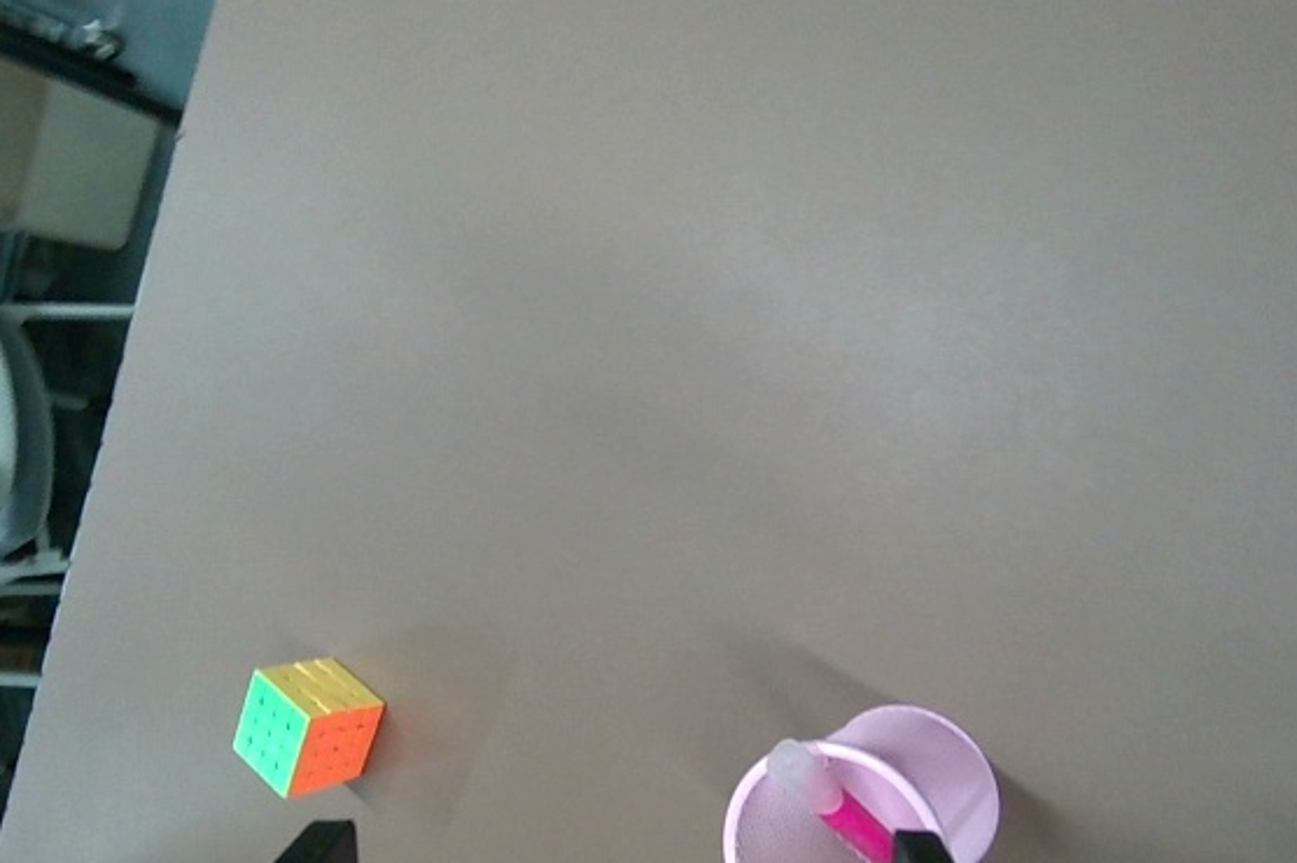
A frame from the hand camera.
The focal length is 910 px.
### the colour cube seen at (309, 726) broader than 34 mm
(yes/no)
Yes.

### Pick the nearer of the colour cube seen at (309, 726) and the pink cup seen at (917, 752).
The pink cup.

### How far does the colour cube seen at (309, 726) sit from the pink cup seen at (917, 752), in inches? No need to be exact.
14 in.

